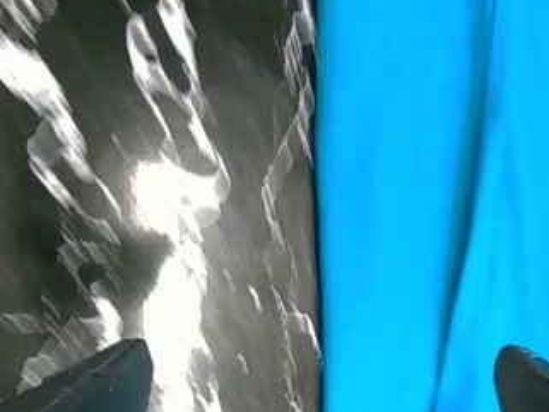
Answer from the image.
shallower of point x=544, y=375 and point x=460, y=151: point x=544, y=375
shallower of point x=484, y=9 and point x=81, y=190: point x=81, y=190
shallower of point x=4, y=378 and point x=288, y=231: point x=4, y=378
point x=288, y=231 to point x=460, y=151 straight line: 4 in
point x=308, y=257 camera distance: 12 in
